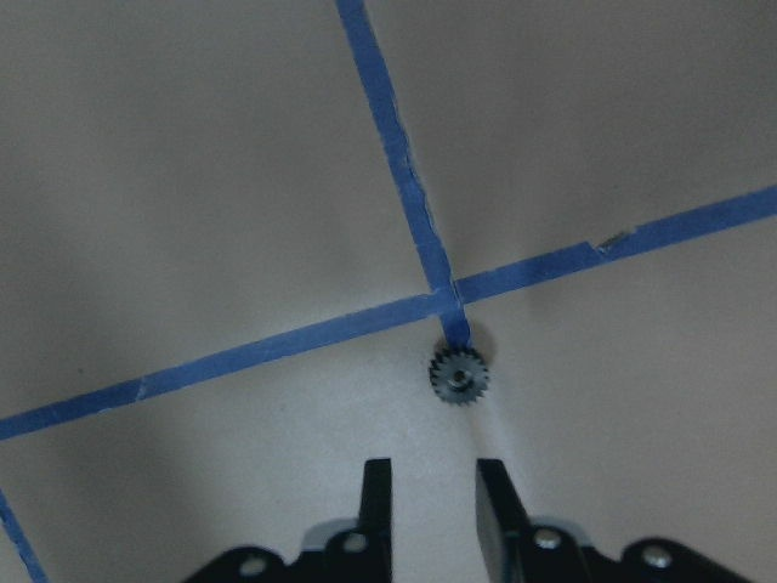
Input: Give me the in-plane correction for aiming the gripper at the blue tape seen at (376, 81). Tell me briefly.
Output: 17 millimetres left and 128 millimetres up.
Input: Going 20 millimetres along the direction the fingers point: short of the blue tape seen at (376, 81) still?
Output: Yes
